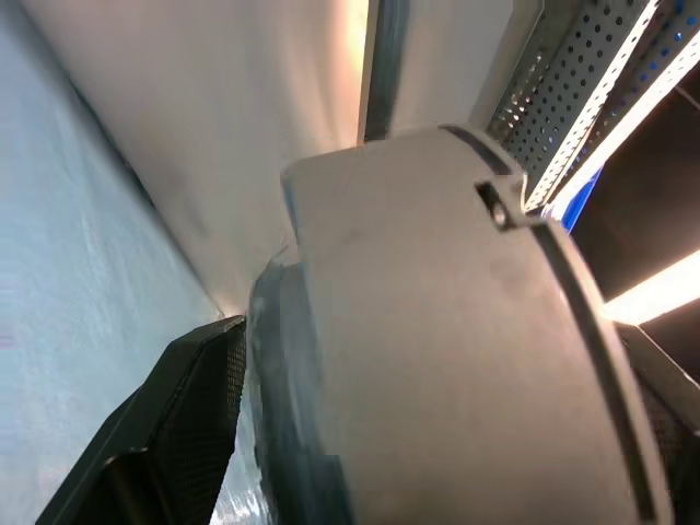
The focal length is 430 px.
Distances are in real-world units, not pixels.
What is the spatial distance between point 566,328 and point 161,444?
0.061 metres

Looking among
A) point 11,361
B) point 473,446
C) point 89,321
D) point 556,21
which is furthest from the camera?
point 556,21

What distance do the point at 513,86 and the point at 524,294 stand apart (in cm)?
78.9

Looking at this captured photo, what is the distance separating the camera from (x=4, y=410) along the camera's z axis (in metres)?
0.225

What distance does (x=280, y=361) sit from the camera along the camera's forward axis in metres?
0.071

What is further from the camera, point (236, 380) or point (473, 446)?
point (236, 380)

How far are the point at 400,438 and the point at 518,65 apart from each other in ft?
2.610

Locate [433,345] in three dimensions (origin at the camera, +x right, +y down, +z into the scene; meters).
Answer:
(0.012, 0.012, 0.063)

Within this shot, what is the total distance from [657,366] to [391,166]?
0.056 meters

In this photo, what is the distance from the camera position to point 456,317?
0.208ft

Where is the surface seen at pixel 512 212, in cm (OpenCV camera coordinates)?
(2.6, -0.8, 6.8)

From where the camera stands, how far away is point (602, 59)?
22.43 inches

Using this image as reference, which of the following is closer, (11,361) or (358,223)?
(358,223)

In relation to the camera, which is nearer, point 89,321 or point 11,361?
point 11,361

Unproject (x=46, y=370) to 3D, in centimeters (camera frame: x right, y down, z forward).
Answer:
(-19.6, 6.7, 27.4)

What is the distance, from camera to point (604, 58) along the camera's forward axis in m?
0.566

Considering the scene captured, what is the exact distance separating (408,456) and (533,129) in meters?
0.793

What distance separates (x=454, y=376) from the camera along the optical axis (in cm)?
6.2

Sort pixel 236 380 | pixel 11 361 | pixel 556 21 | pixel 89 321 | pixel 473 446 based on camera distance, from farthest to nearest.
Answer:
pixel 556 21 → pixel 89 321 → pixel 11 361 → pixel 236 380 → pixel 473 446

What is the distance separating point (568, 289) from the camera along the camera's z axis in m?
0.064

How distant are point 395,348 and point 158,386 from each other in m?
0.040

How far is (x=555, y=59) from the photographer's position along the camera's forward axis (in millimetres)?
637

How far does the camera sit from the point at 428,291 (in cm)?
6.5
